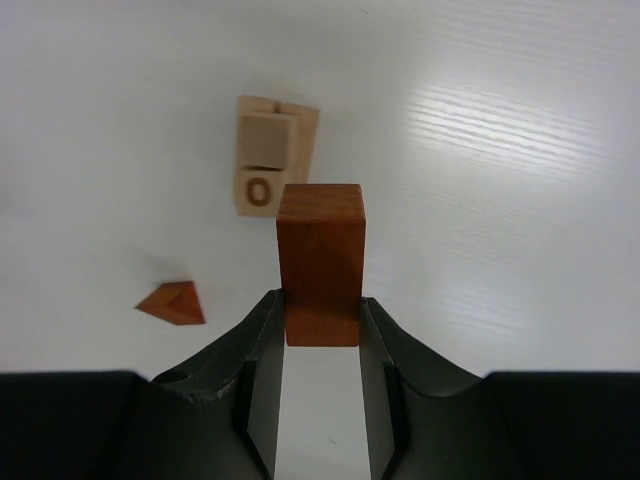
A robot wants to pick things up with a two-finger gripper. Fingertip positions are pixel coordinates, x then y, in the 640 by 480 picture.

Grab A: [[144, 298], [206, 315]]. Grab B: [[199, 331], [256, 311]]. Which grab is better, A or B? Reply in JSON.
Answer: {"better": "A", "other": "misses"}

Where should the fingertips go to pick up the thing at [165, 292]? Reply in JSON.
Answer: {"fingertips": [[140, 285], [210, 307]]}

